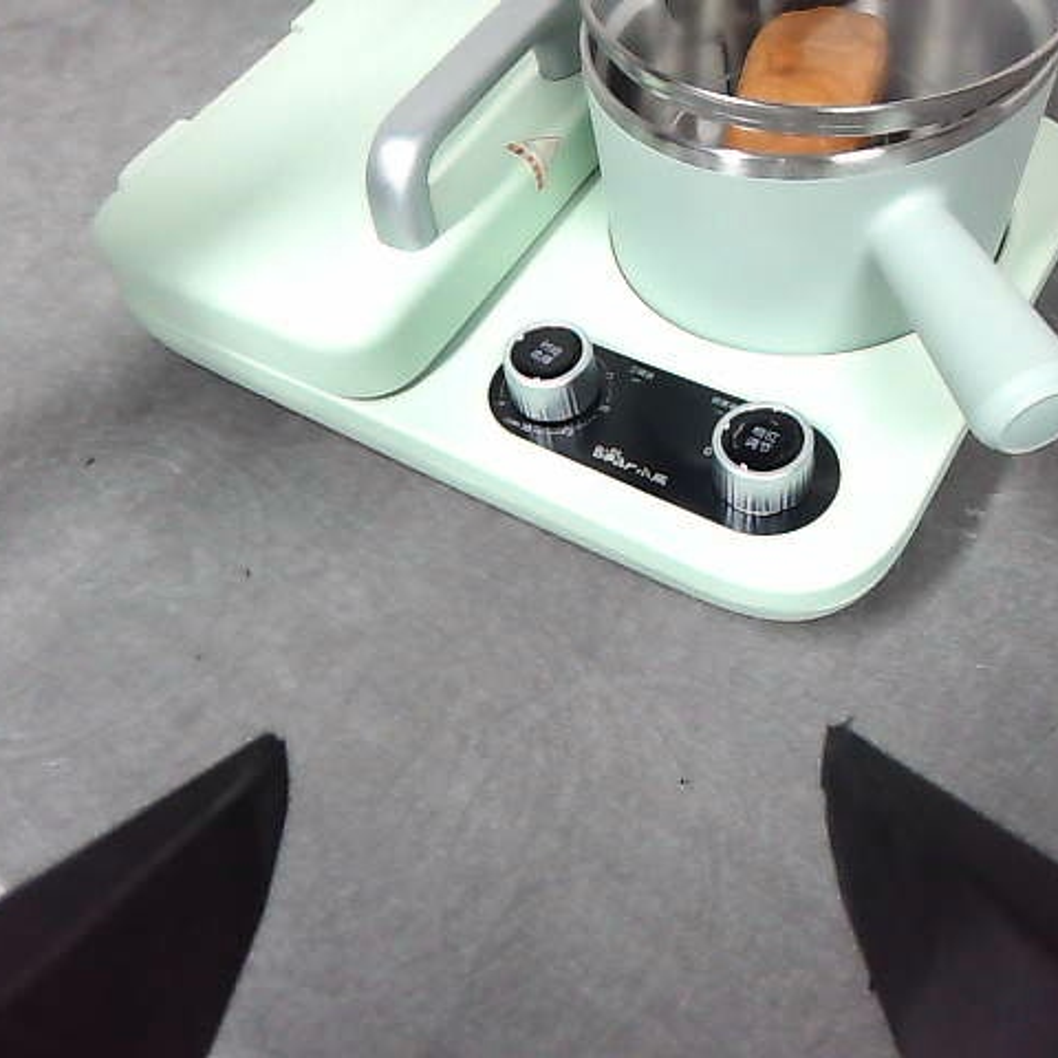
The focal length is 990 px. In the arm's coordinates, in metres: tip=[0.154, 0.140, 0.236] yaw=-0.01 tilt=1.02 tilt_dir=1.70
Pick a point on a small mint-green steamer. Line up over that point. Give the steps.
Small mint-green steamer: at (776, 245)
Spot straight below the gripper: (706, 1055)
Gap right in the picture: about 0.050 m
Gap up in the picture: about 0.215 m
Picture right, in the arm's axes = (cos(yaw), sin(yaw)) = (cos(-0.01), sin(-0.01)) = (1.000, -0.010)
Picture up, in the arm's axes = (-sin(yaw), cos(yaw)) = (0.010, 1.000)
Move = gap right * picture right + gap up * picture up = 0.050 * (1.000, -0.010) + 0.215 * (0.010, 1.000) = (0.052, 0.214) m
Target = tip + move = (0.154, 0.140) + (0.052, 0.214) = (0.206, 0.354) m
Length of the move = sqrt(0.052^2 + 0.214^2) = 0.220 m
Lined up already (within 0.02 m)? 0.220 >= 0.02, so no
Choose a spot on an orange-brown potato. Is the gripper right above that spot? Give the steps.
Orange-brown potato: at (810, 49)
Spot straight below the gripper: (706, 1055)
Gap right in the picture: about 0.067 m
Gap up in the picture: about 0.268 m
Picture right, in the arm's axes = (cos(yaw), sin(yaw)) = (cos(-0.01), sin(-0.01)) = (1.000, -0.010)
Picture up, in the arm's axes = (-sin(yaw), cos(yaw)) = (0.010, 1.000)
Move = gap right * picture right + gap up * picture up = 0.067 * (1.000, -0.010) + 0.268 * (0.010, 1.000) = (0.070, 0.267) m
Target = tip + move = (0.154, 0.140) + (0.070, 0.267) = (0.224, 0.407) m
Length of the move = sqrt(0.070^2 + 0.267^2) = 0.276 m
Lined up (within 0.02 m)? 0.276 >= 0.02, so no
